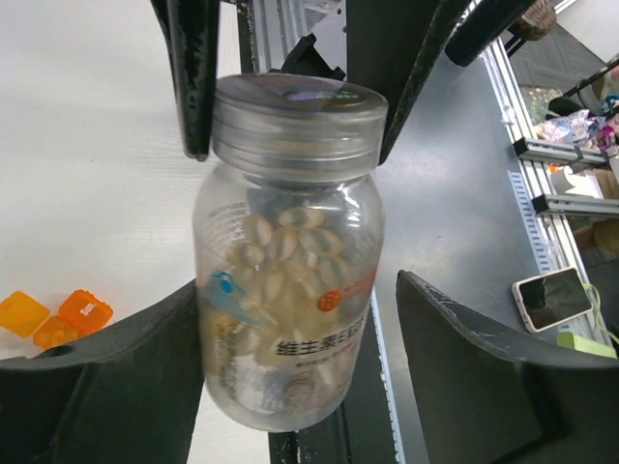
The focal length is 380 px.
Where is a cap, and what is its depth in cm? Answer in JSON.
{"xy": [282, 126], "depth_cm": 7.7}
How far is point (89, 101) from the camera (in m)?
0.44
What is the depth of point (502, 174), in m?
0.68
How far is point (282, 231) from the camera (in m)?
0.09
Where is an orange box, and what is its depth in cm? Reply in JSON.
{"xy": [87, 313], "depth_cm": 34.4}
